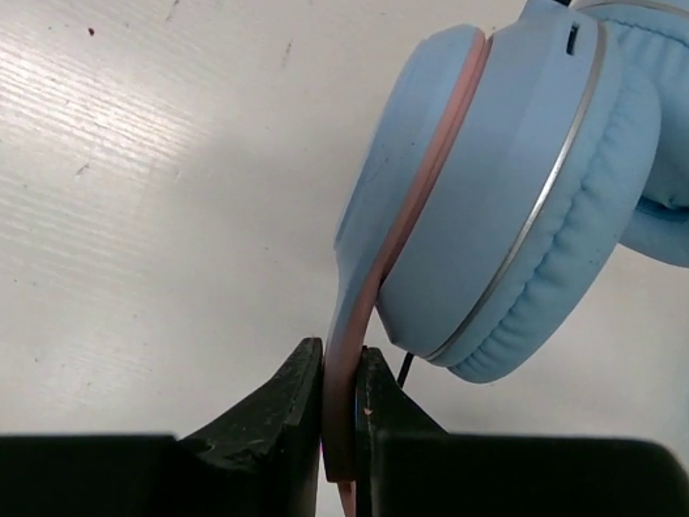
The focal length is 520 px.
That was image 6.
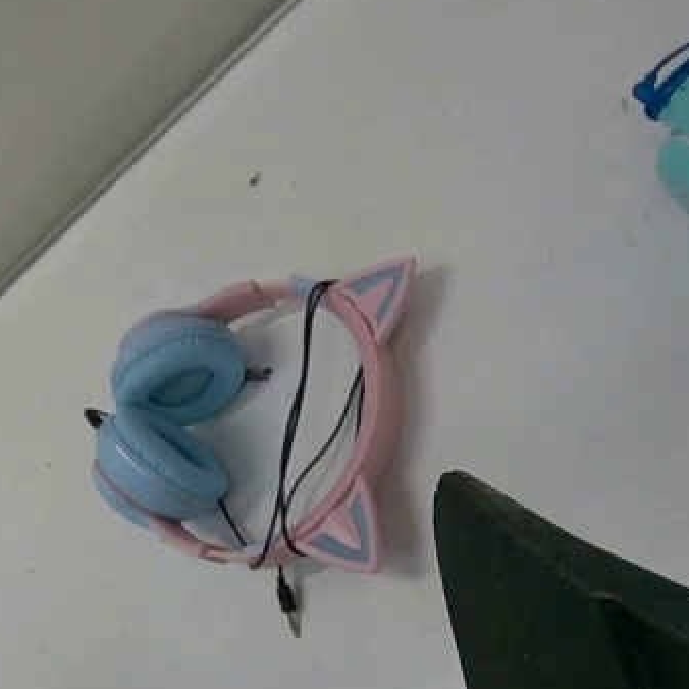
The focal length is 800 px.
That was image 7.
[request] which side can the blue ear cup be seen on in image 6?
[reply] right
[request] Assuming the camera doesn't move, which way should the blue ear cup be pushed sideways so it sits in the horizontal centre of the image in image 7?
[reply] right
